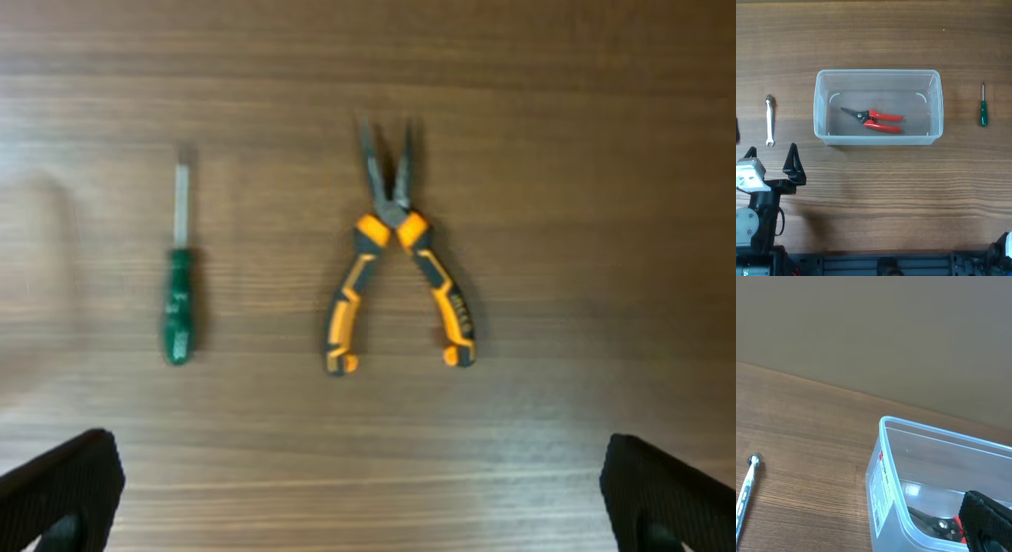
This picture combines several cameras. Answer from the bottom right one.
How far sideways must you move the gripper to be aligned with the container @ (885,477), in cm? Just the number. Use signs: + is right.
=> 4.2
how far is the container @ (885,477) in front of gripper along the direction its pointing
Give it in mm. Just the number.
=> 136
